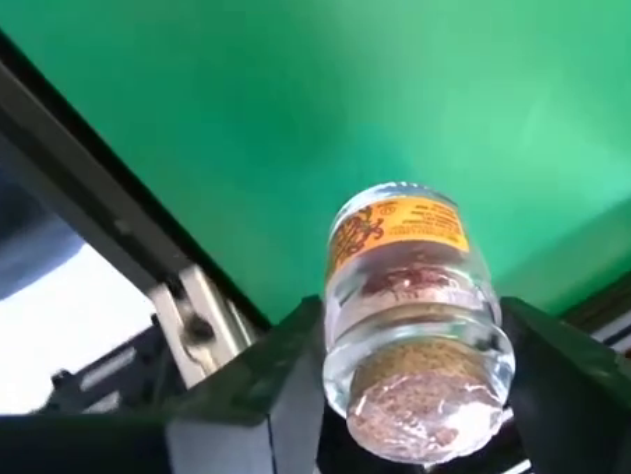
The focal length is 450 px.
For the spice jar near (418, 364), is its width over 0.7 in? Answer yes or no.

yes

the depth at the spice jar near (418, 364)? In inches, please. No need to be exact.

3 in

